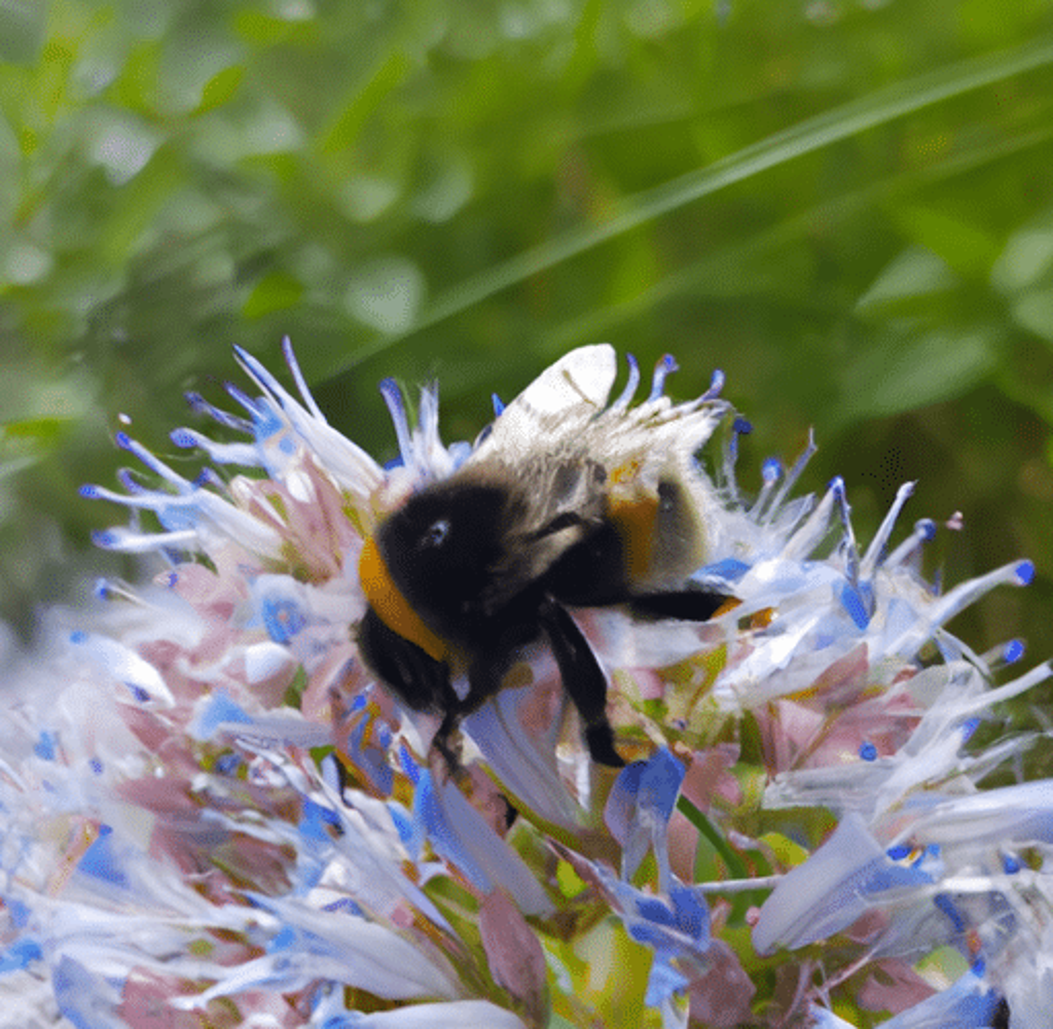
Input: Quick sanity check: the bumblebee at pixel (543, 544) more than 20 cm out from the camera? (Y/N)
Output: N
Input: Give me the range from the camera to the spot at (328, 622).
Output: 8.2 cm
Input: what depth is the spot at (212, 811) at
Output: 8.1 cm
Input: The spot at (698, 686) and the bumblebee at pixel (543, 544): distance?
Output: 1.0 cm
